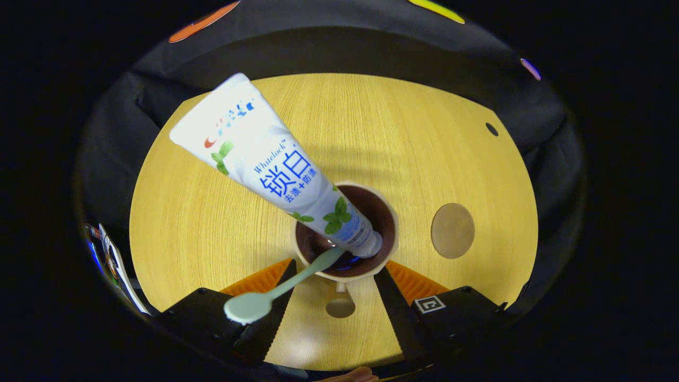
Q: How far off is the point at (440, 109) from whoever took this picture?
A: 0.322 metres.
Q: In this photo, does the point at (380, 123) lie less than 0.1 metres from the point the shot was taken from? (yes/no)
A: No.
Q: Find the distance between the point at (318, 121) and the camera.
A: 0.287 metres.
